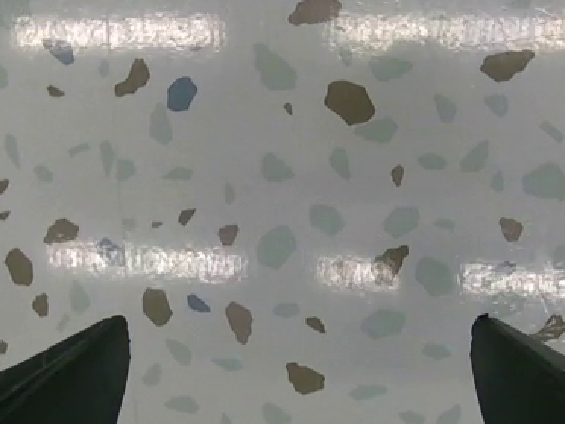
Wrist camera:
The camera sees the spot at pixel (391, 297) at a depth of 259 millimetres.
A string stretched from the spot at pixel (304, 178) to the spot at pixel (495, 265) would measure 89 millimetres.
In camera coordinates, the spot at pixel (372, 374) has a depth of 269 millimetres.
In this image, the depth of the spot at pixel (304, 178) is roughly 255 millimetres.
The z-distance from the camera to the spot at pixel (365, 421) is 275 millimetres.
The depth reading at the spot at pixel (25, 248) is 289 millimetres.
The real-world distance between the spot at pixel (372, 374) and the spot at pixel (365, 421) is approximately 25 millimetres.
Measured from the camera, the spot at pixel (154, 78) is 259 millimetres away.
